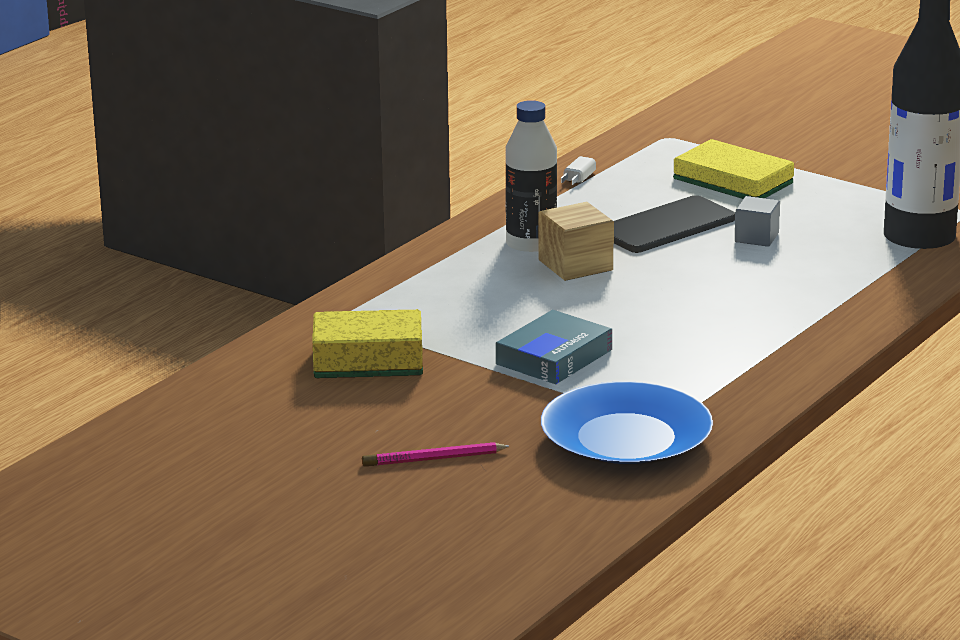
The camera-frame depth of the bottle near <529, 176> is 8.8 feet.
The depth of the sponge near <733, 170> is 9.3 feet.
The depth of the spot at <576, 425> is 7.7 feet.
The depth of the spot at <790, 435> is 7.8 feet.
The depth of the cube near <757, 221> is 8.9 feet.
